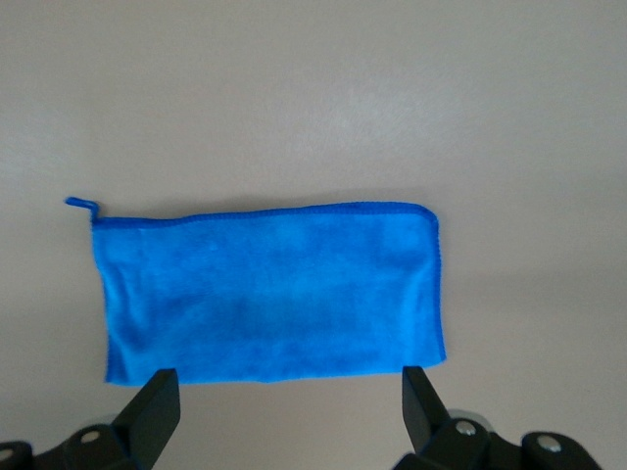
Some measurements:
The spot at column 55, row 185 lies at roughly 303 mm from the camera.
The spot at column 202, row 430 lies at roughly 342 mm from the camera.
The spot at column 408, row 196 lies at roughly 308 mm from the camera.
